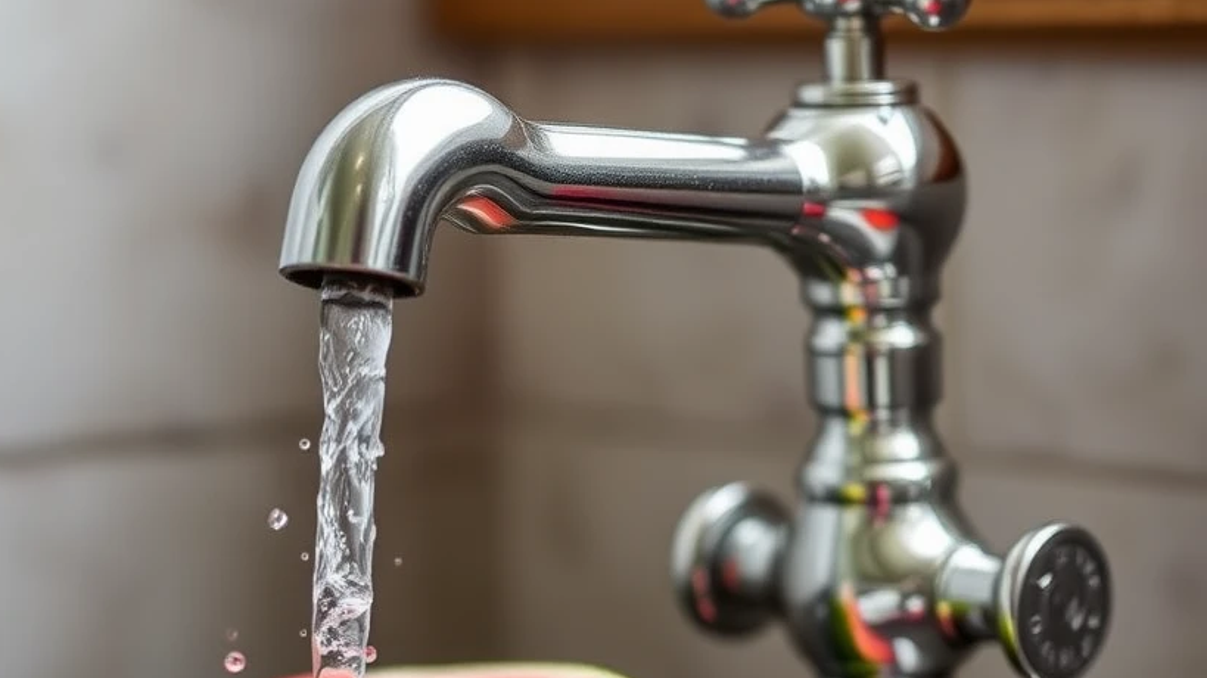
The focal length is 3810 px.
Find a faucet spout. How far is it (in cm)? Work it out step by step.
Position in the image: (515, 184)
Endpoints: (298, 189), (805, 176)
Apparent size = √((805 − 298)² + (189 − 176)²) = 507 px
Real size ≈ 12.4 cm
Distance from the camera = focal length × real size / apparent size = 3810 × 12.4 / 507 = 93.2 cm
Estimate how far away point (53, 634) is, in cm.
130.0
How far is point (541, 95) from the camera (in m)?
1.36
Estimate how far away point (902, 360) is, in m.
1.06
